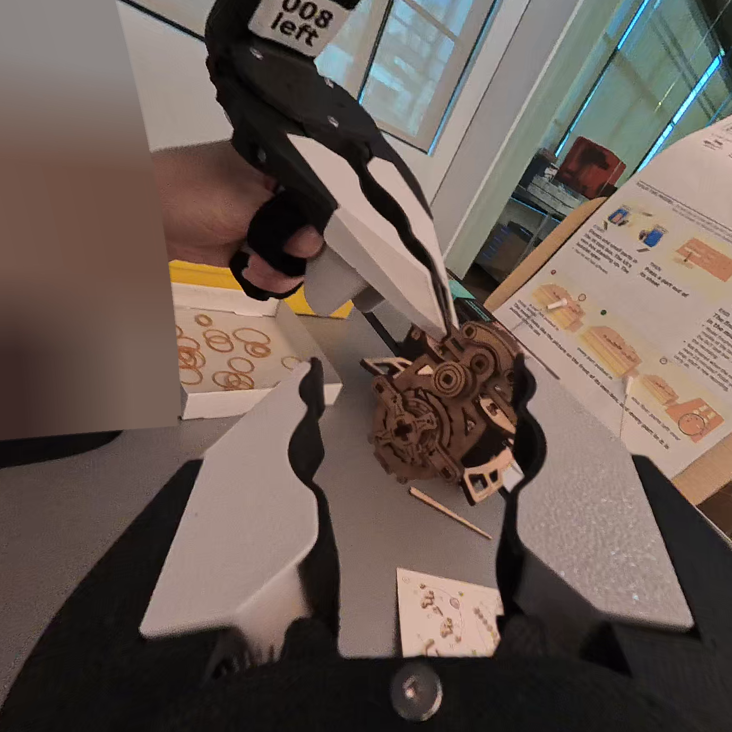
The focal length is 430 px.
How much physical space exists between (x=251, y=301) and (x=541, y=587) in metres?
0.57

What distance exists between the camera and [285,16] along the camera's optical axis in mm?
204

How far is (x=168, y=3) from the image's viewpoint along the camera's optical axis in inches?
92.55

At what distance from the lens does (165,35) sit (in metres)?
2.38

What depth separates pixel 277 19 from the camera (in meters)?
0.20

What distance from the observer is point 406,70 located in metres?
3.01

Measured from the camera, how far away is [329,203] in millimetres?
171

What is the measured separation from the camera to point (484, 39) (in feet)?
9.85

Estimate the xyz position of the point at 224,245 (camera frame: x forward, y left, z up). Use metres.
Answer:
(0.256, 0.076, 0.065)

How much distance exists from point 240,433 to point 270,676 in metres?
0.06

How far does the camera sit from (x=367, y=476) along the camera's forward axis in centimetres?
45.2

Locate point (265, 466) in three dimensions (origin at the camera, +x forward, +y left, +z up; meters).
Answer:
(0.091, 0.020, -0.021)

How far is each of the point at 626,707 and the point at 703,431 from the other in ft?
1.46

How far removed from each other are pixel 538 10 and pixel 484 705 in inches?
153.77

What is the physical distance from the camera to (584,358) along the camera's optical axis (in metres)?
0.46

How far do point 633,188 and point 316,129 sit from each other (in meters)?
0.46

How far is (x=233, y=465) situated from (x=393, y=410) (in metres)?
0.09

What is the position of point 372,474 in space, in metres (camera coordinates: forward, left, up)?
(0.457, -0.010, -0.120)
